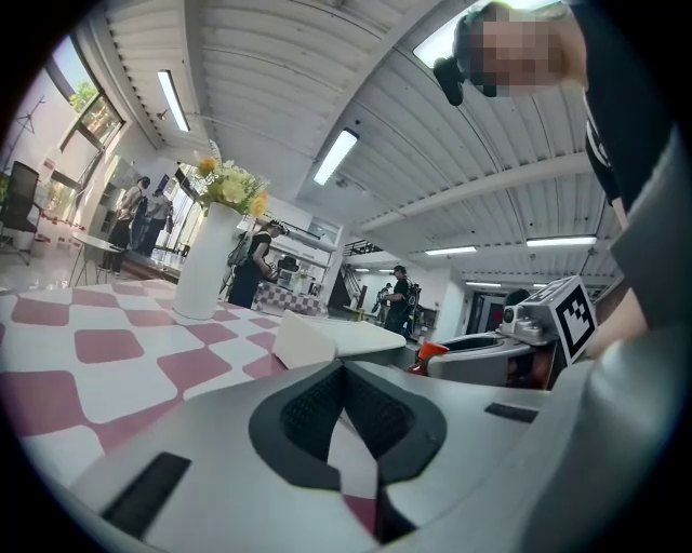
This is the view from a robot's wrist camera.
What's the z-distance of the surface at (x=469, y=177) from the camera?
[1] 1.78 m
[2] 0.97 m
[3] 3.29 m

[1] 1.78 m

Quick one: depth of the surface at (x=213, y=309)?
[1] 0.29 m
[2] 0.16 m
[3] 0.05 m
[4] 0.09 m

[1] 0.29 m

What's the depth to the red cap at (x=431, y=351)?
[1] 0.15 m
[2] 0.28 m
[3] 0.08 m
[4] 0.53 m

[1] 0.15 m

